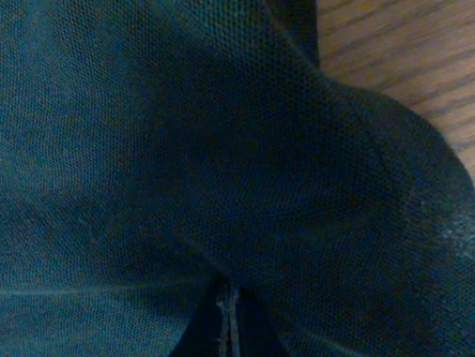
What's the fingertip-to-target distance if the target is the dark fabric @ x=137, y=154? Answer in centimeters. 4.8
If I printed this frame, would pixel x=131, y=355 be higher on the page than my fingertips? no
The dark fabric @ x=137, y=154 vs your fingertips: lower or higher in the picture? higher
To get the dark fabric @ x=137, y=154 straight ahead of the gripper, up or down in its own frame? up
